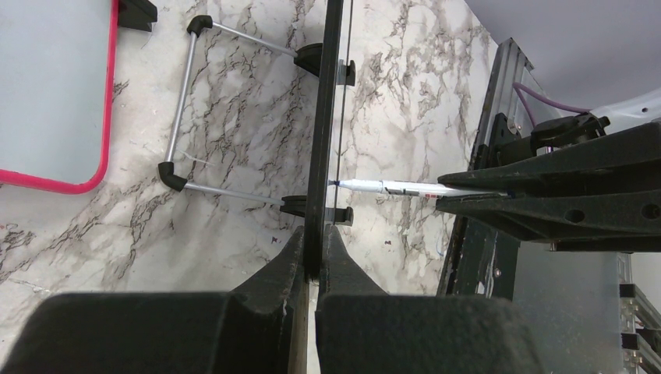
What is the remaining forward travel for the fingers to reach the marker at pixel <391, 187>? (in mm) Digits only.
67
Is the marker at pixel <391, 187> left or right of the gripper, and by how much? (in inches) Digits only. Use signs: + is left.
-1.9
